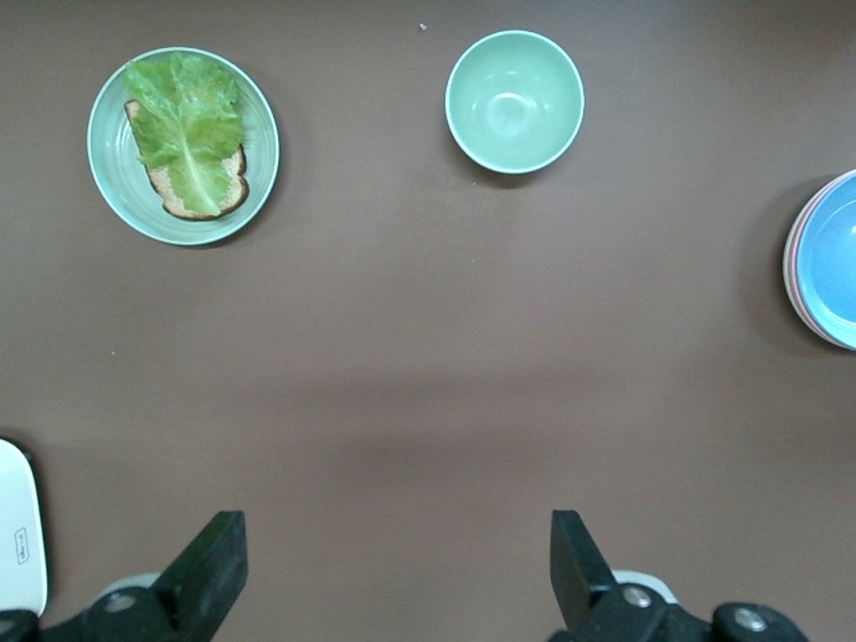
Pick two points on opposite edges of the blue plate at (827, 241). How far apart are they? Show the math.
Actual size ~ 14.1 cm
Edges: (825, 195), (825, 332)
Size in the image = 332 - 195 = 137 px
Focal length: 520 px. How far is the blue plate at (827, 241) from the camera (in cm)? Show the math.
Distance = focal length * actual size / size in the image = 520 * 14.1 / 137 = 53.5 cm
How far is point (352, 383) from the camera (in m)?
0.582
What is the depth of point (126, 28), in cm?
54.4
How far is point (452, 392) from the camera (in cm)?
58.2
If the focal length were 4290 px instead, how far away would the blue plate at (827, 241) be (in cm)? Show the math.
Distance = focal length * actual size / size in the image = 4290 * 14.1 / 137 = 441.5 cm
